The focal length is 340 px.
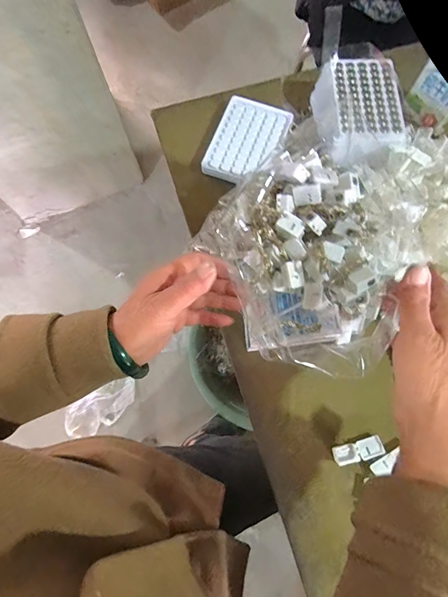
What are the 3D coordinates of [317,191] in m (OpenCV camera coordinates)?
(0.092, -0.106, 0.340)

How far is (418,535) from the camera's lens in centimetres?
21.1

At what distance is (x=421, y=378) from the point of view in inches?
9.90

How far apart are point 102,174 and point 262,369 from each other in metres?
1.005

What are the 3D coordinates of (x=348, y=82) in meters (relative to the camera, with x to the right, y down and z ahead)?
(0.164, -0.284, 0.454)

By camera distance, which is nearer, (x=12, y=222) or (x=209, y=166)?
(x=209, y=166)

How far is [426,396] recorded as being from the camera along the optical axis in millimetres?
247

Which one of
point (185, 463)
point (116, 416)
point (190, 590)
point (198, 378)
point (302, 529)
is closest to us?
point (190, 590)

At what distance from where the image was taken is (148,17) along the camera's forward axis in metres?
1.427

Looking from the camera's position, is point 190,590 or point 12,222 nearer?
point 190,590

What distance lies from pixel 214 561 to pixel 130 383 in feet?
2.498

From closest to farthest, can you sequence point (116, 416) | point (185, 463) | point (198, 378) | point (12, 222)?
point (185, 463) < point (198, 378) < point (116, 416) < point (12, 222)

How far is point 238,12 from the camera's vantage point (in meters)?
1.418

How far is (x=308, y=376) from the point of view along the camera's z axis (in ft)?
1.343

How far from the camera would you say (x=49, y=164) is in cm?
103.8

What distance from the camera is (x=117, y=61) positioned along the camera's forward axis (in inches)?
53.66

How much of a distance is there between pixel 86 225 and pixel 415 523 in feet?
4.082

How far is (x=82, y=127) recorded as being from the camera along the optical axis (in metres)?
0.960

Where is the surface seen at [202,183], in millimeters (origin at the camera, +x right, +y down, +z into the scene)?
(-30, -162, 483)

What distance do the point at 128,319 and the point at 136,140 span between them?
1352 mm

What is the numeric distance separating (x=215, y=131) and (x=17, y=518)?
0.473m

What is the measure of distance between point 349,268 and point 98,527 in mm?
306

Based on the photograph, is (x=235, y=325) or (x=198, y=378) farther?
(x=198, y=378)
